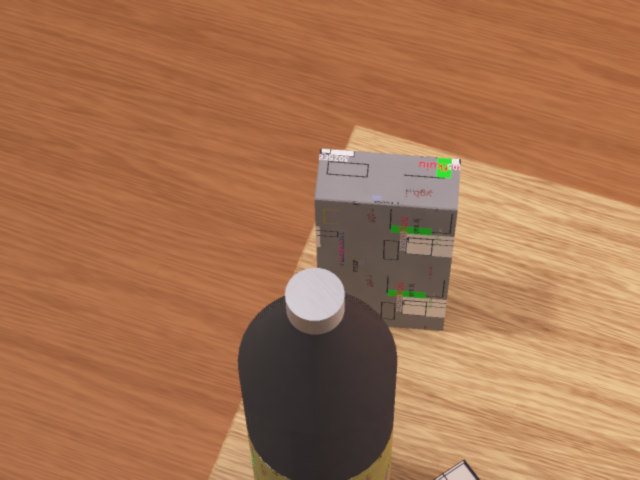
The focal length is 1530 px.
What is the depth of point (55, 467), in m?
2.012
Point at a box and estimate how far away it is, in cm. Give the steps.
Location: (389, 231)
Endpoints: (316, 234), (453, 245)
Span in pixels = √((453 − 316)² + (245 − 234)²) = 137 px
Real span ≈ 8.9 cm
Distance = focal length × real span / span in pixels = 1530 × 8.9 / 137 = 99.4 cm
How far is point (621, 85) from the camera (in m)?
2.295
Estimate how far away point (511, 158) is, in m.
2.235
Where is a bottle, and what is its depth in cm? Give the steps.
Location: (318, 384)
Endpoints: (239, 374), (396, 374)
Span in pixels = 396 − 239 = 157 px
Real span ≈ 8.5 cm
Distance = focal length × real span / span in pixels = 1530 × 8.5 / 157 = 82.8 cm
